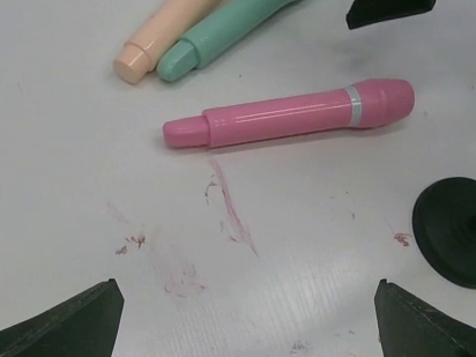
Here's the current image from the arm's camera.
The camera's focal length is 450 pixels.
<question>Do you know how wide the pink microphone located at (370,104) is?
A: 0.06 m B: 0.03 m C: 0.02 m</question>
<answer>B</answer>
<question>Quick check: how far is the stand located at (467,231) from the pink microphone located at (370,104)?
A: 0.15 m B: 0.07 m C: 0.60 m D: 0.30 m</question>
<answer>A</answer>
